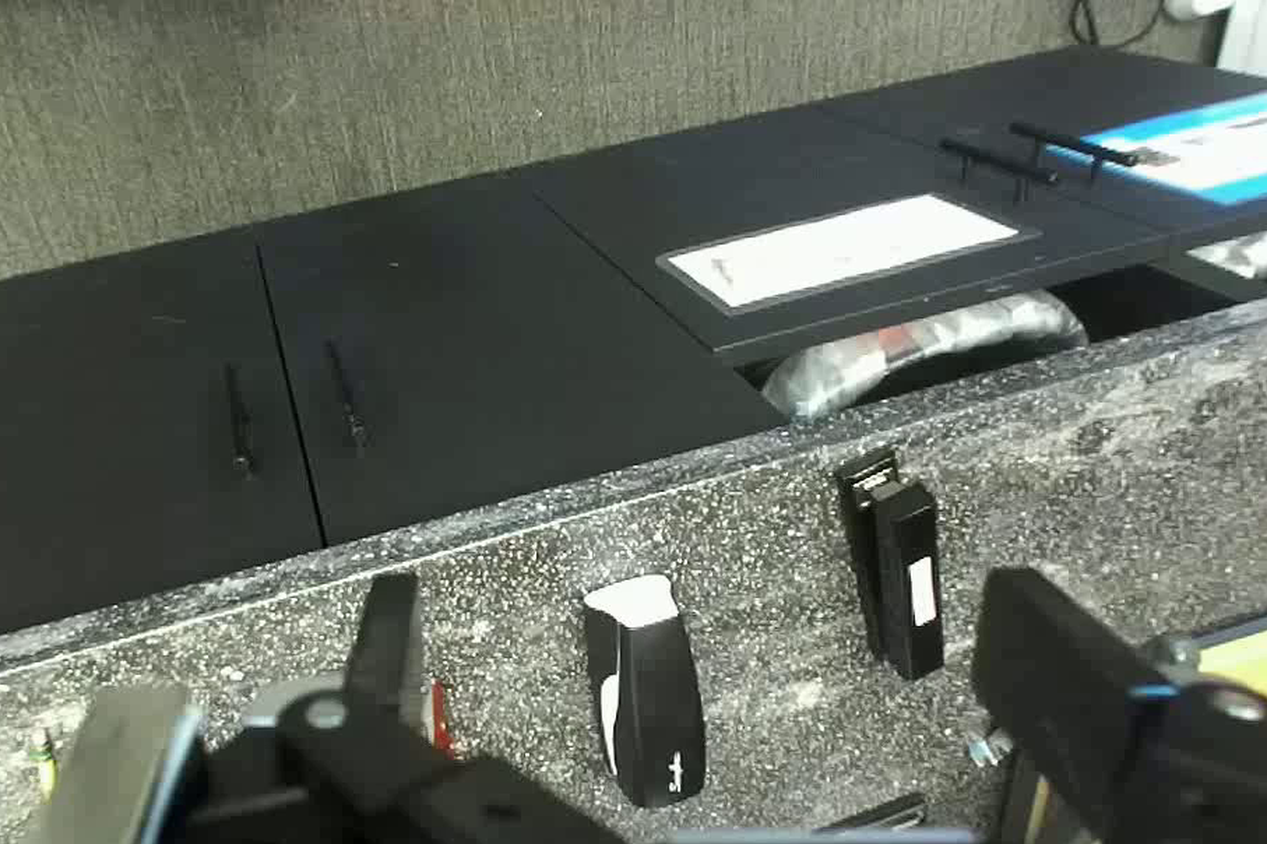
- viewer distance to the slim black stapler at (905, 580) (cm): 59
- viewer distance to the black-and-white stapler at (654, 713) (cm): 58
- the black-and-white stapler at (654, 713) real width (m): 0.06
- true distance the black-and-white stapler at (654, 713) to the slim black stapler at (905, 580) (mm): 163
